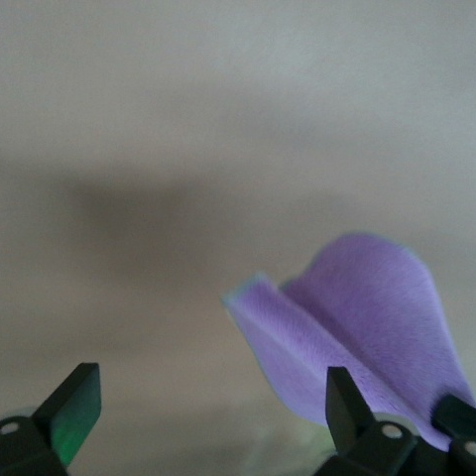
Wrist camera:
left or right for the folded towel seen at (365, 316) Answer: Pretty sure it's right.
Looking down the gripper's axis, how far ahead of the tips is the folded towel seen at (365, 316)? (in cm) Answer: The folded towel seen at (365, 316) is 9.8 cm ahead.
